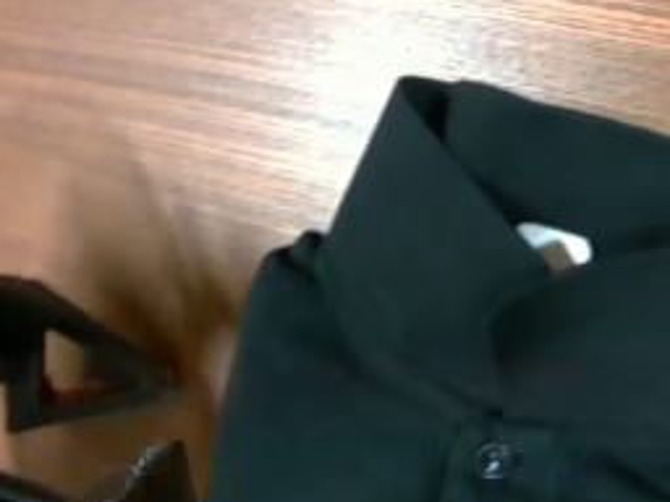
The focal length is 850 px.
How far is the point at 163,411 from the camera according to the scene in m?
0.393

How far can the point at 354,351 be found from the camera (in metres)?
0.299

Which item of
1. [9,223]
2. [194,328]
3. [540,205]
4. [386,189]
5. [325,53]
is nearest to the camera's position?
[540,205]

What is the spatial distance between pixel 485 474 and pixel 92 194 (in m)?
0.247

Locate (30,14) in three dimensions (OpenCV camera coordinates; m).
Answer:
(-0.152, -0.122, 0.458)

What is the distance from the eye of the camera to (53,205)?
440 mm

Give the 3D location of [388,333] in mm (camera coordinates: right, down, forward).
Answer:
(19, 27, 285)

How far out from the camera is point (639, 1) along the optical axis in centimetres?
27.2

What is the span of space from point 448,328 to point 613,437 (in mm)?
60

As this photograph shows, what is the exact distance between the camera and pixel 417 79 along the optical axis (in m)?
0.302

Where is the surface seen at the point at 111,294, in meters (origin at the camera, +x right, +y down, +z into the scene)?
(-0.098, 0.018, 0.414)

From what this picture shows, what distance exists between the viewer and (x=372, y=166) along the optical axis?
11.65 inches

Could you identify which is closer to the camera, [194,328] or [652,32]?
[652,32]

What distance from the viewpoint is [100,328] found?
382 mm

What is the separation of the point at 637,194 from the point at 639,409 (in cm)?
6.4

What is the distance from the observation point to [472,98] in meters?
0.286

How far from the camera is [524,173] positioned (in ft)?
0.886

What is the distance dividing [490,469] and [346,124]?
14.9 cm

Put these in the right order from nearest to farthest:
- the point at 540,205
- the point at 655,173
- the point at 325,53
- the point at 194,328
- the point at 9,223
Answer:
the point at 655,173, the point at 540,205, the point at 325,53, the point at 194,328, the point at 9,223

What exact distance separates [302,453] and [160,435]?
0.368ft

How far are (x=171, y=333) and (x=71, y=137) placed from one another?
11.5cm

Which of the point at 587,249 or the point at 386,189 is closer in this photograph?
the point at 587,249
